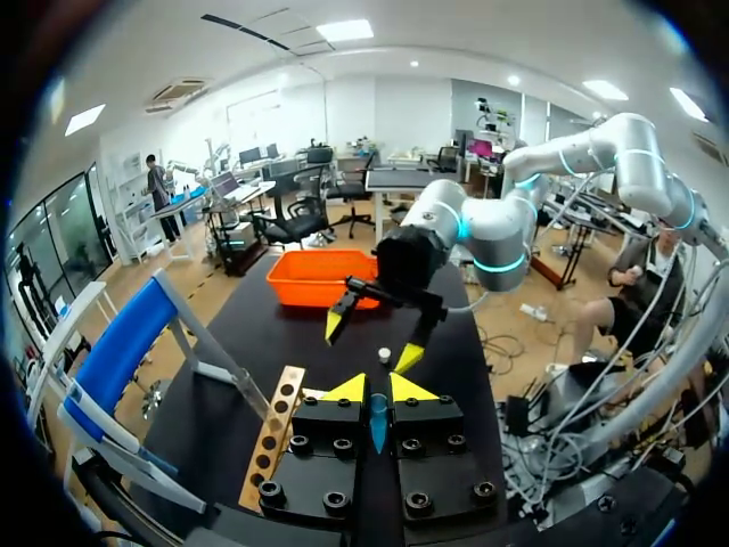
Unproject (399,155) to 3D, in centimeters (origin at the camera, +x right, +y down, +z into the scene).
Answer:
(36.3, -209.7, 349.7)

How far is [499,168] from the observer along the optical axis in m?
3.902

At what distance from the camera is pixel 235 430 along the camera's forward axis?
12.88 inches

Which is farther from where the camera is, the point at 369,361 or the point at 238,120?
the point at 238,120

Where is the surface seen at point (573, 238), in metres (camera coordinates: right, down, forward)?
(2.937, -0.700, 2.684)

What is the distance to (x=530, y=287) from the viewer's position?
191.2cm

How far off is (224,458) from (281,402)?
180 mm

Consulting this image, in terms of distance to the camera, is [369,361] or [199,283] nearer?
[369,361]

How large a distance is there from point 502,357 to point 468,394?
3.829 ft

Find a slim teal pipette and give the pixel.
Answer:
(377, 424)

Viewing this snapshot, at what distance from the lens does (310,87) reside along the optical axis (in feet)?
12.205

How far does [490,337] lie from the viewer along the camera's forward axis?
149.0 centimetres

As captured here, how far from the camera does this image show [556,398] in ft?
2.517

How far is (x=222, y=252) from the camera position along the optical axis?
6.890 ft

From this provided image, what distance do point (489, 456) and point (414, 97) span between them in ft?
17.822

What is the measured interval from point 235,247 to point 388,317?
2438 mm

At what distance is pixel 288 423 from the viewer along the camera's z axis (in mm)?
286

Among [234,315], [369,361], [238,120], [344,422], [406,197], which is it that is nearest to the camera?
[344,422]
